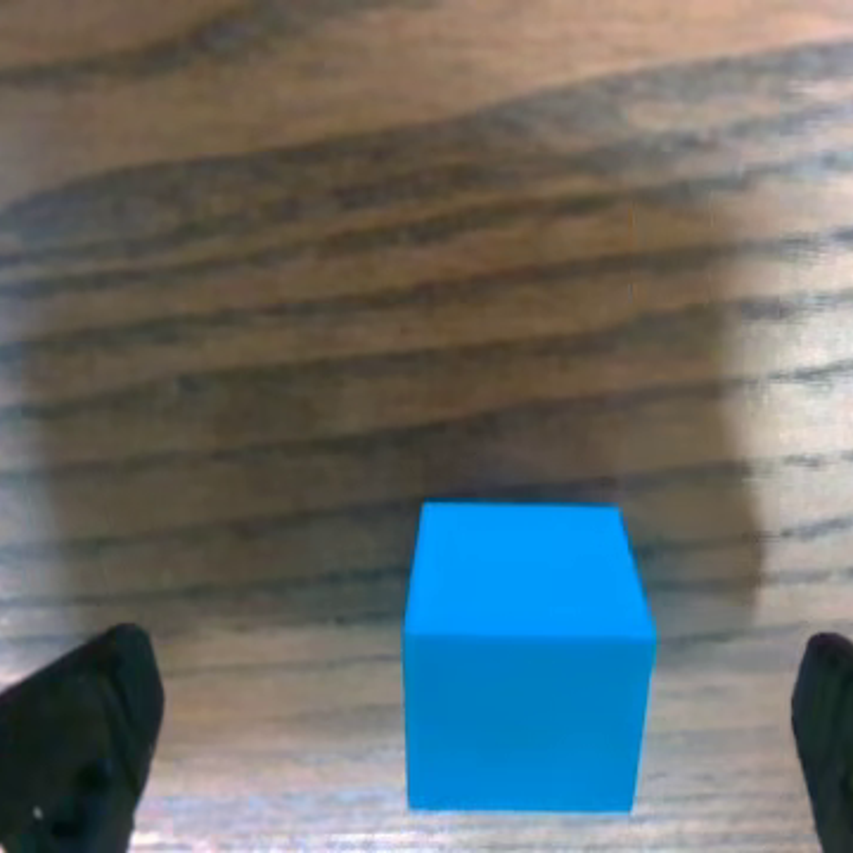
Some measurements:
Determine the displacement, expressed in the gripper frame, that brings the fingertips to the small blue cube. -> 5 mm to the right, 20 mm up, 13 mm back.
